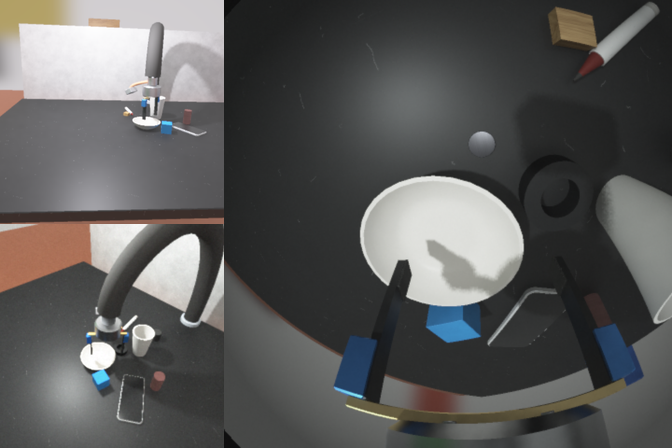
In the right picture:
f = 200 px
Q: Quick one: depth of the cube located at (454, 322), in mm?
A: 177 millimetres
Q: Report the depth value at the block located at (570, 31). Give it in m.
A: 0.065 metres
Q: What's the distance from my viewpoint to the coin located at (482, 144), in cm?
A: 12.9 centimetres
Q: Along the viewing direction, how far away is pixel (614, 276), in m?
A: 0.190 metres
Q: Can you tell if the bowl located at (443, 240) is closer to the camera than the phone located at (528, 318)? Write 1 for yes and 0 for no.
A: 1
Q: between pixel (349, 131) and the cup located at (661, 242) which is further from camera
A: pixel (349, 131)
